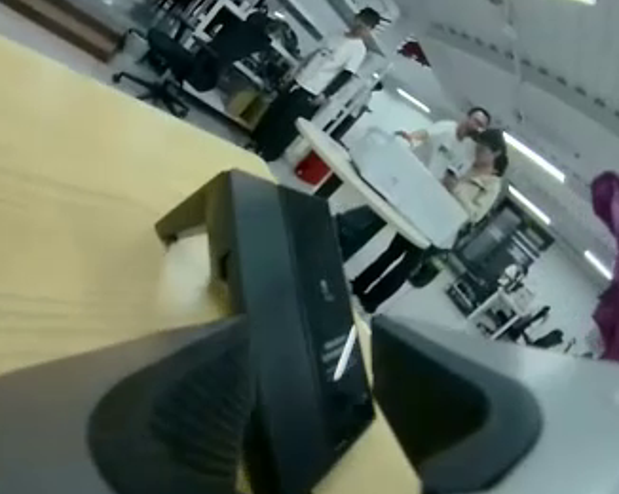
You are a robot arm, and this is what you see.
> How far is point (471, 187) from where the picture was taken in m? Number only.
1.52
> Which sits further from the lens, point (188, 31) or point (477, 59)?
point (477, 59)
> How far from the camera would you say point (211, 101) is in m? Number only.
2.44
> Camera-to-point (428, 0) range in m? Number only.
2.54
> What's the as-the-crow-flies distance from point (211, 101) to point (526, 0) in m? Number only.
3.04
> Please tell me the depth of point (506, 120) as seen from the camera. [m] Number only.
3.68
